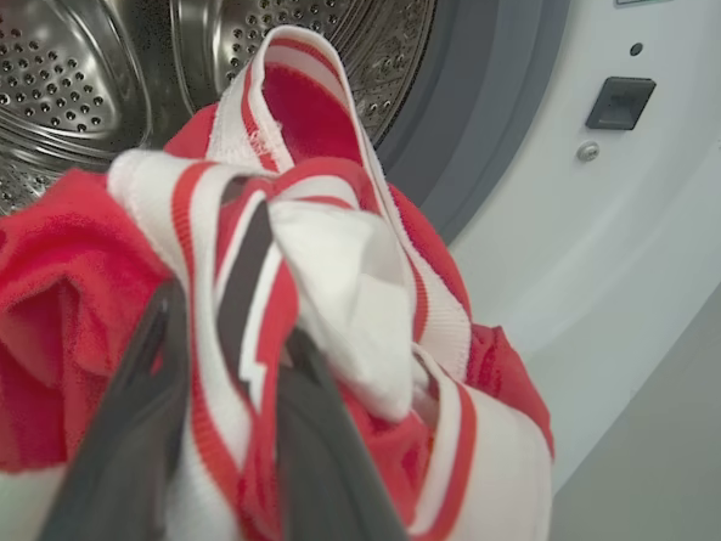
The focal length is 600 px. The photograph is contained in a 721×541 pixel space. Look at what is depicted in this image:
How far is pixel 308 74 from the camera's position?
162 millimetres

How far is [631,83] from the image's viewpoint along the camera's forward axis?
25.9 centimetres

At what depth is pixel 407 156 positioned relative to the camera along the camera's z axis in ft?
0.94

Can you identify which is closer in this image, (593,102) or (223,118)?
(223,118)

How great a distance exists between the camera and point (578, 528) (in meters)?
0.67

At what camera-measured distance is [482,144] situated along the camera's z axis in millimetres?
254

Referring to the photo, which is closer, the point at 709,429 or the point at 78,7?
the point at 78,7

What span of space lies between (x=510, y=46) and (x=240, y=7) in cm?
38.3

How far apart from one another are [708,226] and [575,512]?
47.5 centimetres

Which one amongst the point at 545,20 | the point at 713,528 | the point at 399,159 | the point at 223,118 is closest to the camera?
the point at 223,118

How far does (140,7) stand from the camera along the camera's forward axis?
19.84 inches

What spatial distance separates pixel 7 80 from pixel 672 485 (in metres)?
0.84

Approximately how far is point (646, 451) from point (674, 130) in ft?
1.97

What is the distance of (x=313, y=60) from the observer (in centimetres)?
16.4

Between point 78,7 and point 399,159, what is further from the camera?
point 78,7

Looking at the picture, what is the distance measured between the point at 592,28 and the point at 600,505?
60.2 centimetres

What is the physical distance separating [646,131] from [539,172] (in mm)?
47

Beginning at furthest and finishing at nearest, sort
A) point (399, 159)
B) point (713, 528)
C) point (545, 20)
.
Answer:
point (713, 528) → point (399, 159) → point (545, 20)

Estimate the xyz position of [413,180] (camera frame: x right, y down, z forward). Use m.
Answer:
(0.024, -0.041, 0.282)

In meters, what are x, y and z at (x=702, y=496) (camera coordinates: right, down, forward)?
(0.374, 0.251, 0.743)

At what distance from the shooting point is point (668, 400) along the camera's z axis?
850 mm

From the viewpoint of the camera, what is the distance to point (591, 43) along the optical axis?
0.24 meters

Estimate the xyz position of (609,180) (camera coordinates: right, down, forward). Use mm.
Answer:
(111, -41, 291)
